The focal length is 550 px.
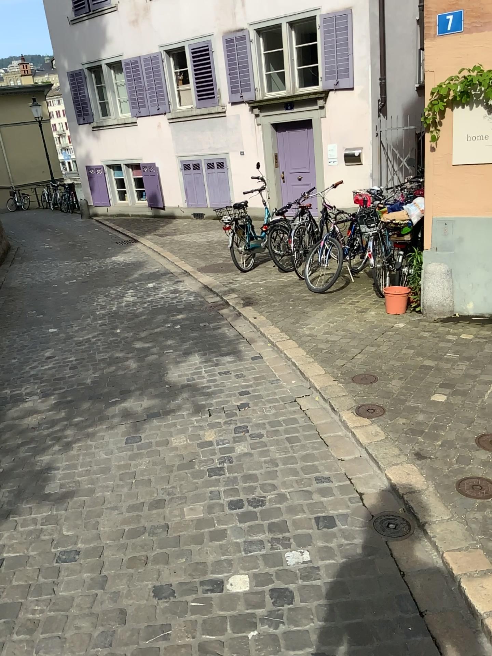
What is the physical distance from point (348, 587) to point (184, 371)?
257 cm

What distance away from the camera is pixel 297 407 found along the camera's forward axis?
3615 mm

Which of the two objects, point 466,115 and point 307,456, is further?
point 466,115

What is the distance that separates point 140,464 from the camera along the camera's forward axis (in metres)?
3.08

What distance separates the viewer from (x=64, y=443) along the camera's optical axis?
11.1ft

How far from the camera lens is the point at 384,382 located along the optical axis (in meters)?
3.76

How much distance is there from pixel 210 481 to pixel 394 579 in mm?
1077

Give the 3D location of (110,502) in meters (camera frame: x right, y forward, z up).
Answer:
(-0.67, 2.74, -0.91)

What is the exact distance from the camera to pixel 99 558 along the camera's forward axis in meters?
2.35

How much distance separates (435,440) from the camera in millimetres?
2932

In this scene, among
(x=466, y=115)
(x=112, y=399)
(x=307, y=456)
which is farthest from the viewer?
(x=466, y=115)

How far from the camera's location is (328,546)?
2.31 m

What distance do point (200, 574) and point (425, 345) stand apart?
277cm

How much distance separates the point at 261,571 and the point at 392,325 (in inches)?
121

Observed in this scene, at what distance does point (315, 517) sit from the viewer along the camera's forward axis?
250 cm

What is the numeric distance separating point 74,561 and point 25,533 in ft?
1.20

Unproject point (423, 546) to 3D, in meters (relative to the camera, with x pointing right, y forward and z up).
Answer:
(0.73, 2.26, -0.93)

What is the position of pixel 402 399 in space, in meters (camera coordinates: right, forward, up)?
(1.00, 3.47, -0.50)

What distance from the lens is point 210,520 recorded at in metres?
2.54

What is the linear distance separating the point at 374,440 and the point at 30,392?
8.74 feet

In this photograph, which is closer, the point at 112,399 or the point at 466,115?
the point at 112,399

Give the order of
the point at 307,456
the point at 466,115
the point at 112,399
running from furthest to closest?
the point at 466,115 > the point at 112,399 > the point at 307,456
